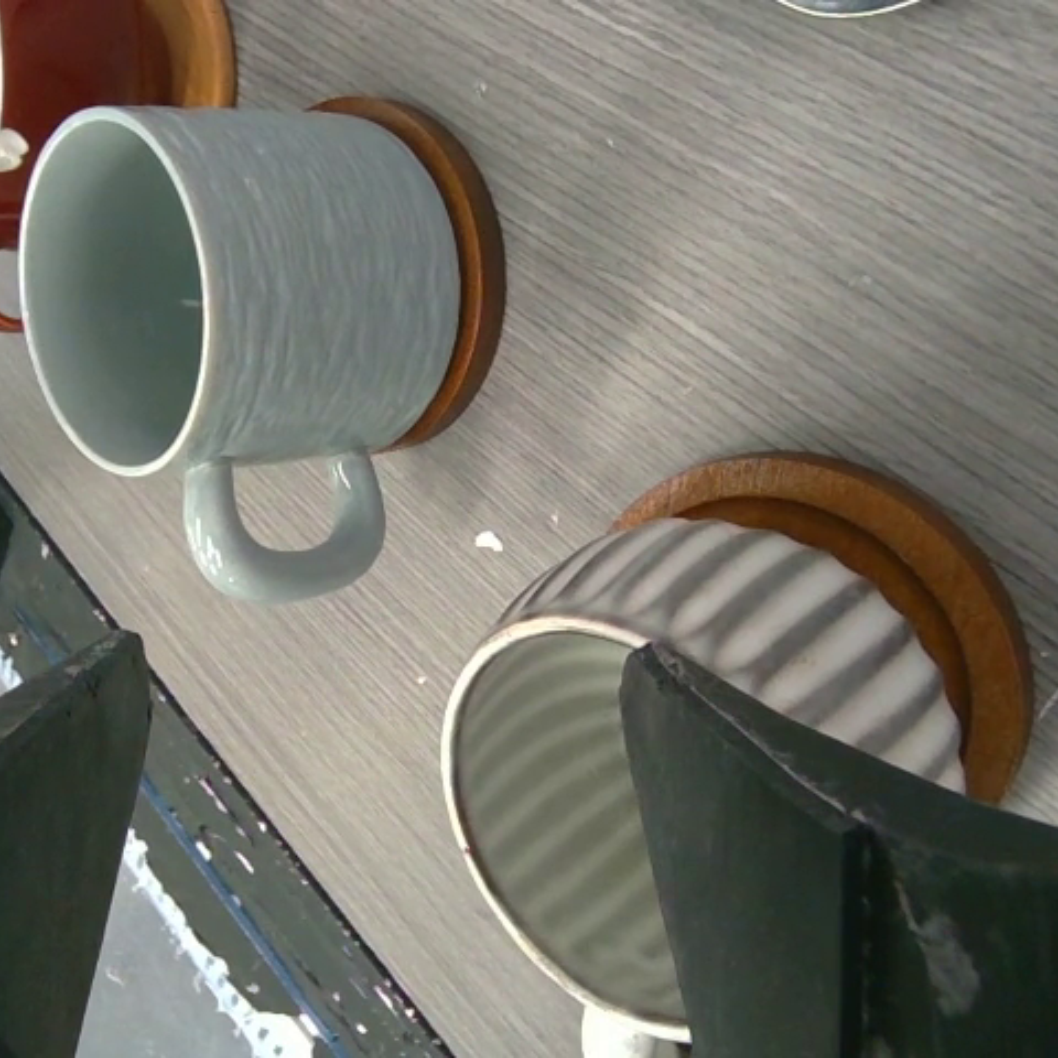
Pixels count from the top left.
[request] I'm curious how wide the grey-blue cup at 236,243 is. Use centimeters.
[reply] 12
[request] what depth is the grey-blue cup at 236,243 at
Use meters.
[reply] 0.22
